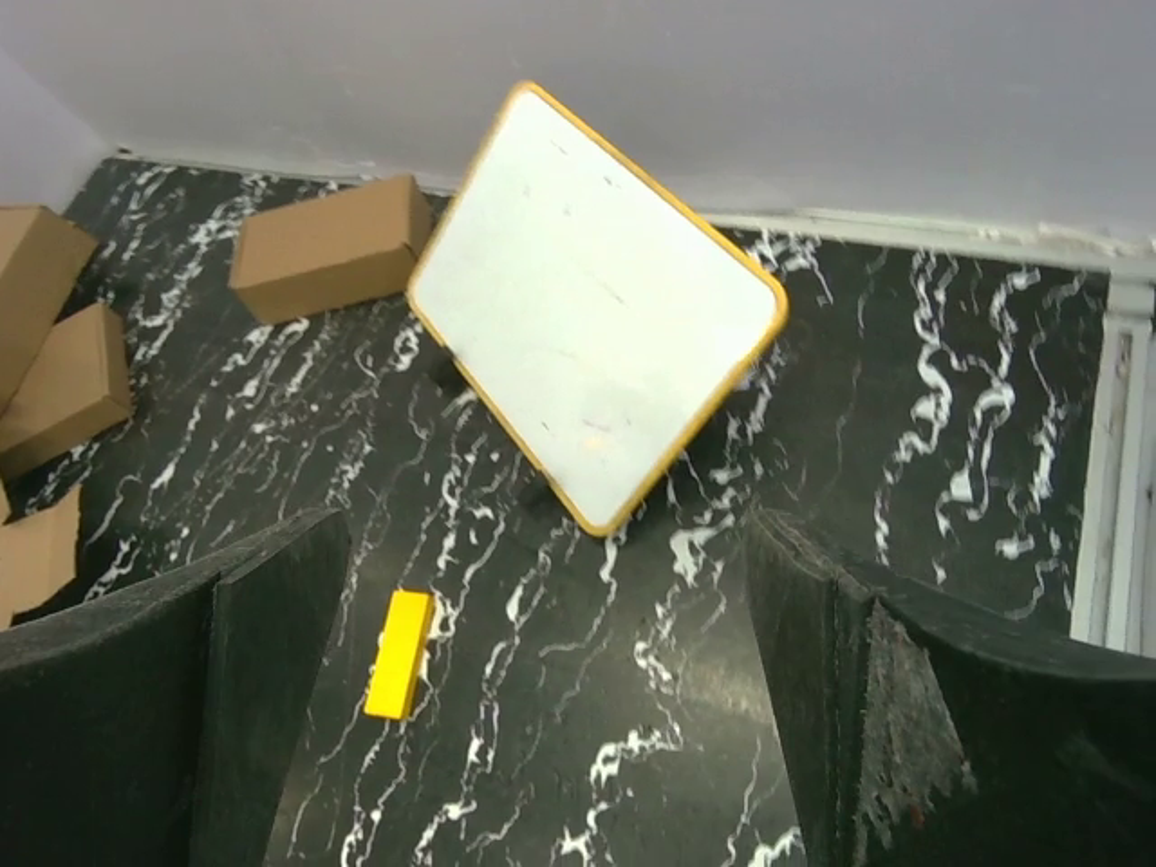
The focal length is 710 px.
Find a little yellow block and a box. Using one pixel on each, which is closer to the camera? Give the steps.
Little yellow block: pixel (410, 605), depth: about 52.1 cm
Box: pixel (335, 251), depth: about 65.1 cm
Depths: 52.1 < 65.1
Closer to the camera: little yellow block
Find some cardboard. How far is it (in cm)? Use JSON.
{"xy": [74, 392], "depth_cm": 68.0}
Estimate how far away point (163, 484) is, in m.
0.646
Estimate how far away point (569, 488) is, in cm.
51.1
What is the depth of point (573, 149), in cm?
51.1
